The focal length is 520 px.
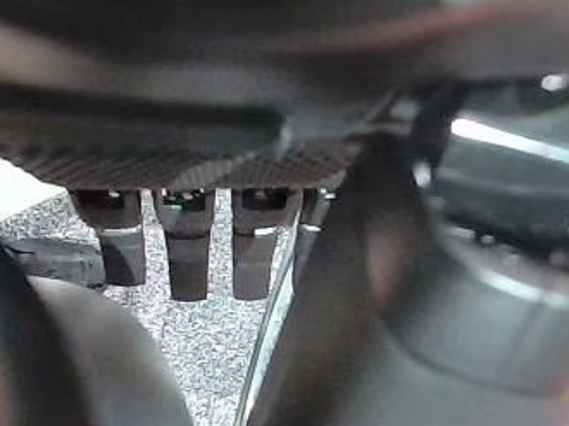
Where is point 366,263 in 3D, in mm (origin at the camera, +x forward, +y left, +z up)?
(62, -10, -6)

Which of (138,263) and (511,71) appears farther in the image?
(138,263)

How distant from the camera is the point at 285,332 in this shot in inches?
3.00

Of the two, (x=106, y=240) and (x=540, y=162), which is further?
(x=106, y=240)

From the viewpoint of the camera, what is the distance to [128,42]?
0.055 metres

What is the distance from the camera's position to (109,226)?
132mm

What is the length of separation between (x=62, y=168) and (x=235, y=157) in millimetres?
25

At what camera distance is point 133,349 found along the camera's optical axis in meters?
0.074

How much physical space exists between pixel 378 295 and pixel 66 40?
1.65 inches

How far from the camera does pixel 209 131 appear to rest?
2.50 inches

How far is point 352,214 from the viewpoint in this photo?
0.218 feet

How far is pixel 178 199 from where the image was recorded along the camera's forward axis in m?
0.135

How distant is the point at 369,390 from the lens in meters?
0.060

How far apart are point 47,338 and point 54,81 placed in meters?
0.032

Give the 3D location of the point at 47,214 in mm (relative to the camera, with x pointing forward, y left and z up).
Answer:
(591, 272, -1)

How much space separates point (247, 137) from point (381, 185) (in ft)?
0.055

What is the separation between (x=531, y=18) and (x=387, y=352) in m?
0.035

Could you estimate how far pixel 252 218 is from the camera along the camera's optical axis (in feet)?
0.413

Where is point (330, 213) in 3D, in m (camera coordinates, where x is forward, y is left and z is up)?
(0.072, -0.006, 0.000)

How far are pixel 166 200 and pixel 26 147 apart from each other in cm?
6.9

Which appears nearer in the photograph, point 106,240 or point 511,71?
point 511,71
